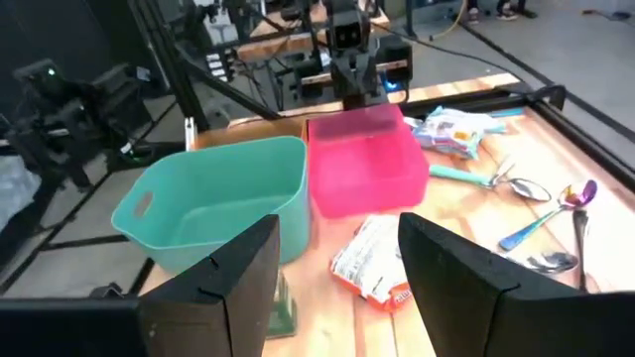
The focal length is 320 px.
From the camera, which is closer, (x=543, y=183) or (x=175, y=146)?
(x=543, y=183)

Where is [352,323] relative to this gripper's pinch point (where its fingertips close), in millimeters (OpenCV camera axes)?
(34, 155, 271)

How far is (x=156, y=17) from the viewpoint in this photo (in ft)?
1.955

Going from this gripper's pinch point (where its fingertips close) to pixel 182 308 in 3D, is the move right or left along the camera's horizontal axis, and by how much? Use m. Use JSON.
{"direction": "left", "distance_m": 0.029}

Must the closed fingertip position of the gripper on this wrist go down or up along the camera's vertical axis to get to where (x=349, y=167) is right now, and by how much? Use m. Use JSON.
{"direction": "up", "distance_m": 0.037}

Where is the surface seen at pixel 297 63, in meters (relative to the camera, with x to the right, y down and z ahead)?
(-0.030, -0.185, 0.530)

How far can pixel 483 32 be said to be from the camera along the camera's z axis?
12.175ft

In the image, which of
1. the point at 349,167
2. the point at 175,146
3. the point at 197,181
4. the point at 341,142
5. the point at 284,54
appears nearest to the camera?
the point at 197,181

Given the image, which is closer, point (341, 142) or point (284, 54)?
point (341, 142)

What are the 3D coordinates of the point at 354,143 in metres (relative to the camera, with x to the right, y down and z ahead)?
(0.085, -0.073, 0.705)

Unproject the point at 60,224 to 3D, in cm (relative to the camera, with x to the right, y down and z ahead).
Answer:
(-175.2, 32.9, 219.8)

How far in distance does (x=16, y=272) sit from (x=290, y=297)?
7.705 ft

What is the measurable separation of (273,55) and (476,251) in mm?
1730

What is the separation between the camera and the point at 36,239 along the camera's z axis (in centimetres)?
209.7

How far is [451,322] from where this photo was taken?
8.1 centimetres

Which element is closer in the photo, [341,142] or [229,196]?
[229,196]

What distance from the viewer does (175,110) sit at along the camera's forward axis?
3.337m

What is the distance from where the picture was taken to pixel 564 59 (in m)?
2.789

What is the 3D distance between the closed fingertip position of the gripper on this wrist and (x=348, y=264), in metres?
0.313

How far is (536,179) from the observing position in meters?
0.508

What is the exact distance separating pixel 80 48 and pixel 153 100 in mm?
724

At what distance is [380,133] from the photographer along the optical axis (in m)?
0.709

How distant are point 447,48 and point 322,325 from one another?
12.179ft

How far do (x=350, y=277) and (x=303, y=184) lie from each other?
13.0 cm

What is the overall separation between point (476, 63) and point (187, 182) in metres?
3.124

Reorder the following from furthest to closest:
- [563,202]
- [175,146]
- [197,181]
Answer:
[175,146], [197,181], [563,202]

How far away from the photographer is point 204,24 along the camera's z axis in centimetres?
190.5
